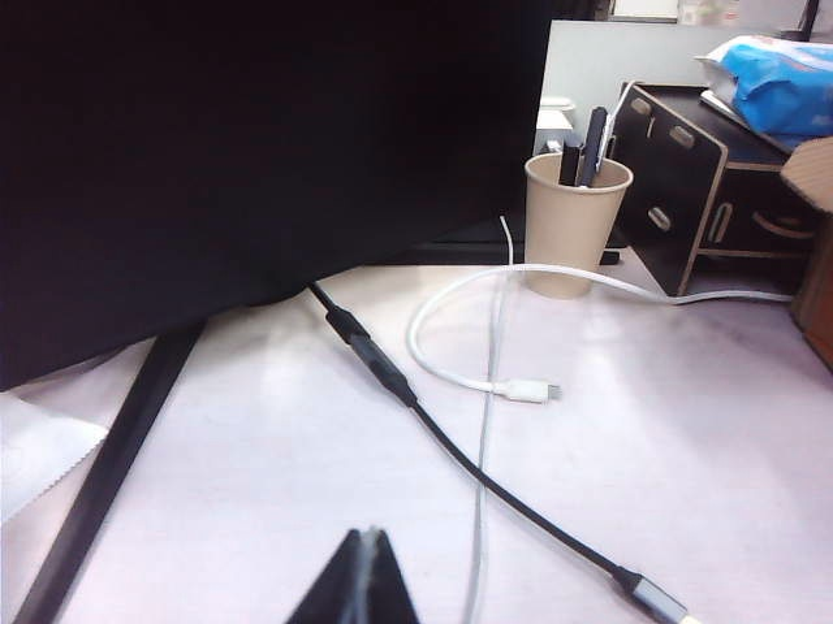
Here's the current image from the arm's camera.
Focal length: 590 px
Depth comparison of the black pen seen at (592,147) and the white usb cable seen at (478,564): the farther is the black pen.
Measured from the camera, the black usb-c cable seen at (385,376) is thirty-five centimetres away.
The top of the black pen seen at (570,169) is twelve centimetres above the work surface.
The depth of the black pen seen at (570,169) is thirty-nine centimetres.
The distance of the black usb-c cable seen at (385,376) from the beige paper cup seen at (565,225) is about seventeen centimetres.
